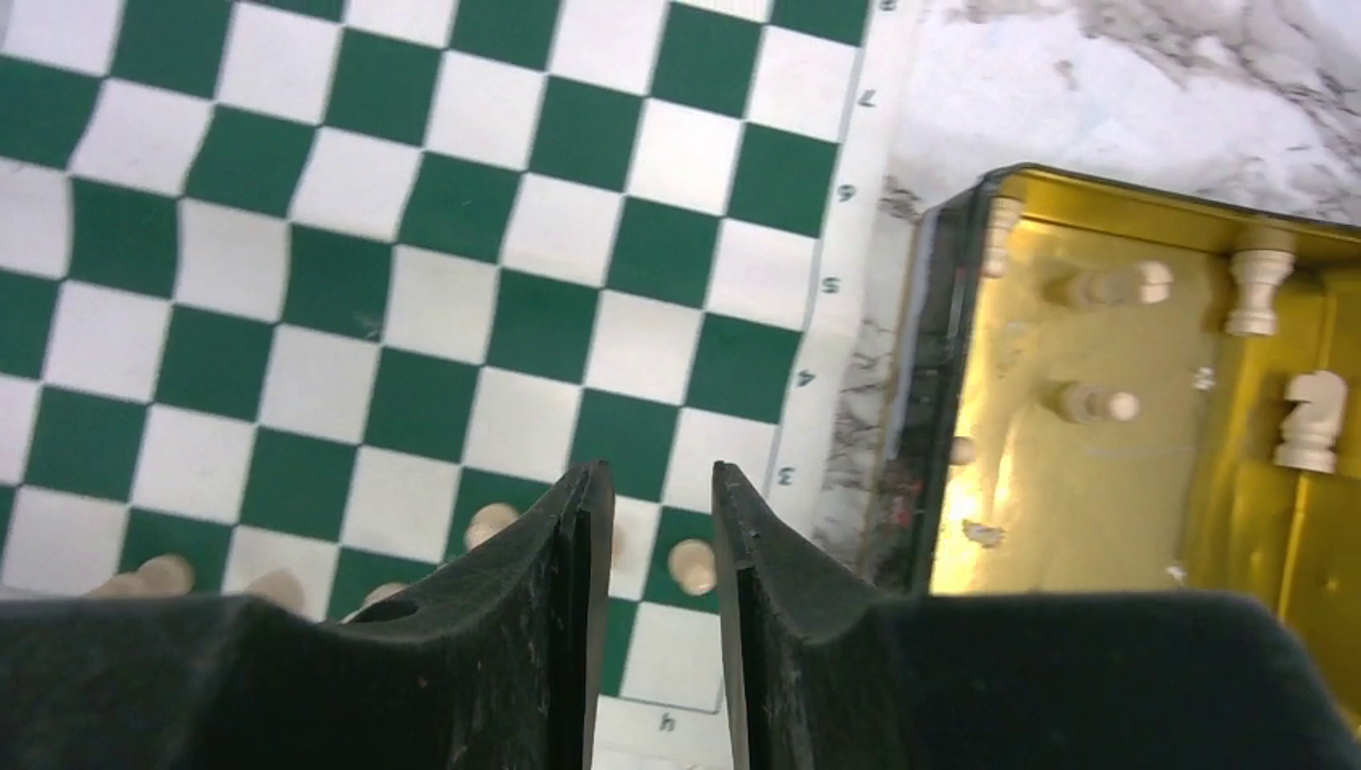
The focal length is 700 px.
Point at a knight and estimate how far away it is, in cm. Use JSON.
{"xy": [1313, 421], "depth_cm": 25.7}
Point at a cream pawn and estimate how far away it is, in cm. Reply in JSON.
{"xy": [692, 565], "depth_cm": 25.1}
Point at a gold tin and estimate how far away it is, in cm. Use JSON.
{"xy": [1124, 482], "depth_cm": 26.9}
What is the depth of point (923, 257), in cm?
25.4
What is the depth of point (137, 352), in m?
0.243
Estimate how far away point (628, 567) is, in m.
0.257
